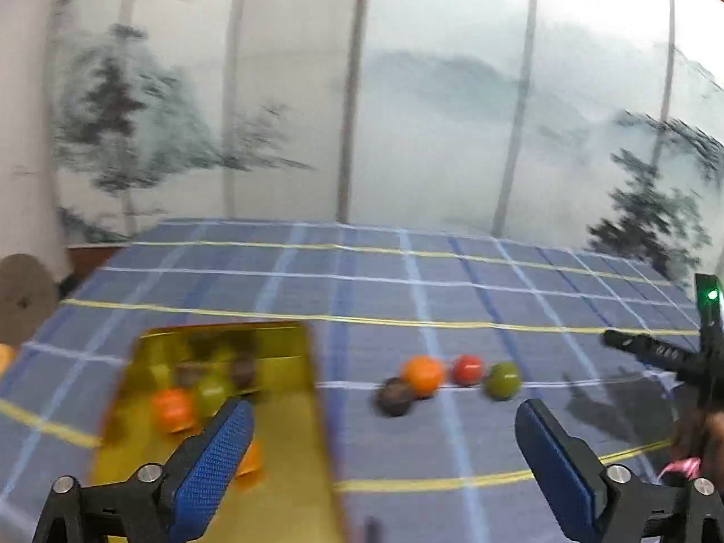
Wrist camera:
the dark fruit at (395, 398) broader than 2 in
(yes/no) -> No.
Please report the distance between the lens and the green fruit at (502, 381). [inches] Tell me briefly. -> Close to 12.7 in.
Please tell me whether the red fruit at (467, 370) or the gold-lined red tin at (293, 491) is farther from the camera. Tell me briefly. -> the red fruit
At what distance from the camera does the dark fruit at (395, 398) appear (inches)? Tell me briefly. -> Looks like 11.8 in.
